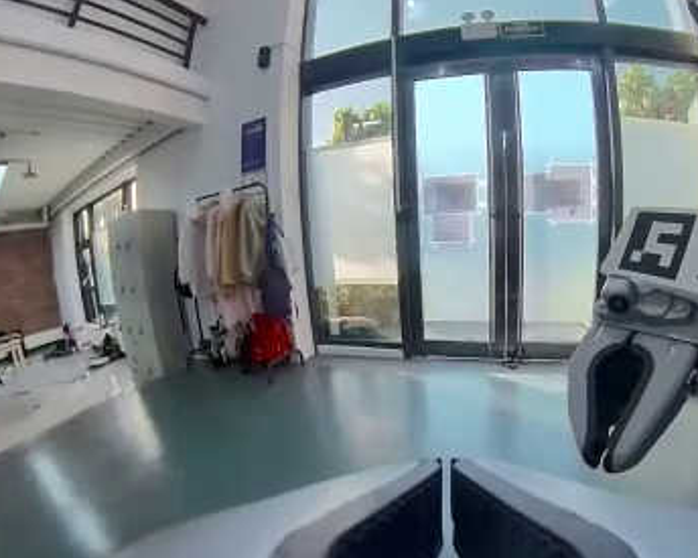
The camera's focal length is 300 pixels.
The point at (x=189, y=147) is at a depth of 3.06 metres.
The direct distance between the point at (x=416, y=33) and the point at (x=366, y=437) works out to 2.90 metres.
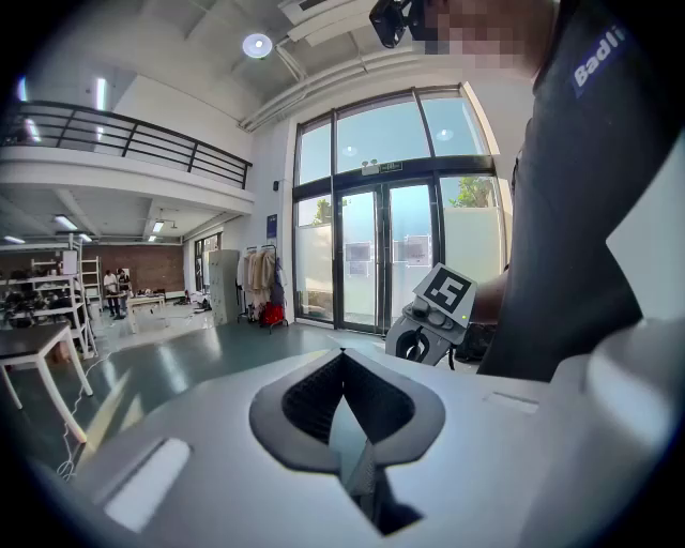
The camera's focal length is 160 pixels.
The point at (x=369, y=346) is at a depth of 2.10 metres.
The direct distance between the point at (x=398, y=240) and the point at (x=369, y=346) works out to 1.56 metres.
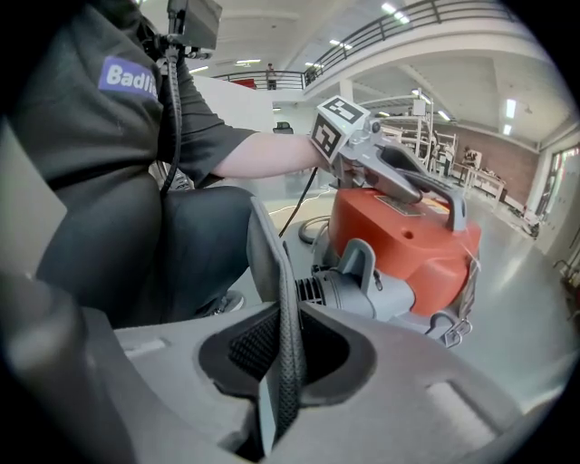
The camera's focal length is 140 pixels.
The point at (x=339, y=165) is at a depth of 0.20 metres.
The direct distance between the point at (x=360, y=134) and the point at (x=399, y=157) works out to 0.07 metres.
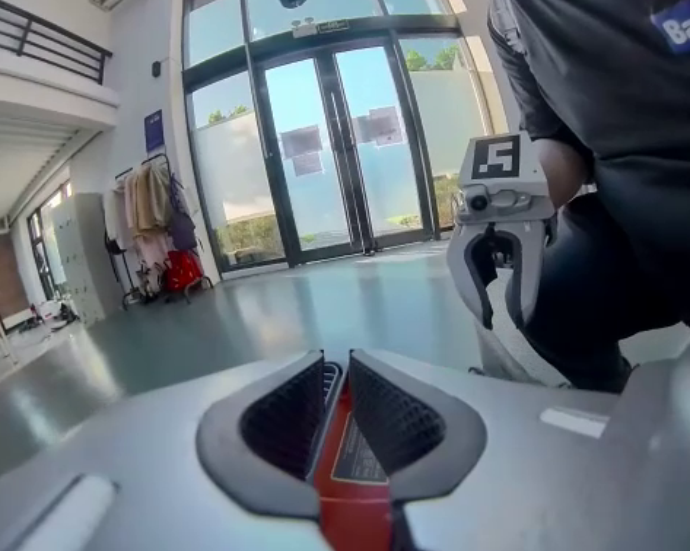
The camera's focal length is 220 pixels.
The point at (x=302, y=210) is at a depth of 2.24 metres.
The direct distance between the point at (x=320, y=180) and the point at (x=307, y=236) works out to 0.63 metres.
